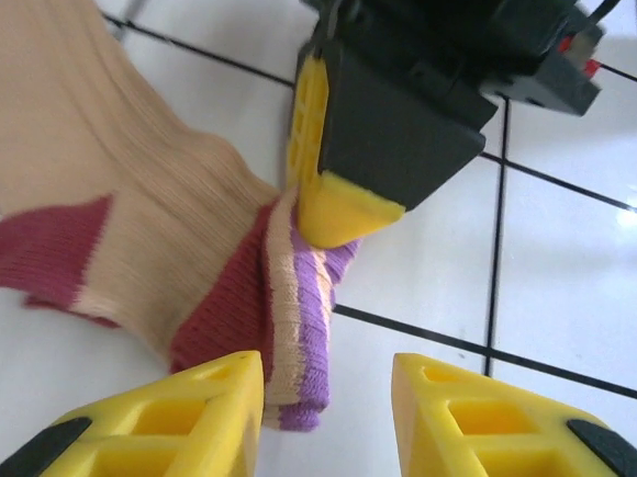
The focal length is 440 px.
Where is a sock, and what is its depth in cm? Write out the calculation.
Position in the image: (138, 225)
Opposite edges: (35, 305), (198, 133)
Apparent size = sqrt((198 - 35)^2 + (305 - 133)^2) = 237 px
True size ≈ 9.2 cm
Depth = focal length * true size / apparent size = 440 * 9.2 / 237 = 17.1 cm
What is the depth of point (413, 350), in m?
0.183
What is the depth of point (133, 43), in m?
0.200
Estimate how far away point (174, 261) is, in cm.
17.0
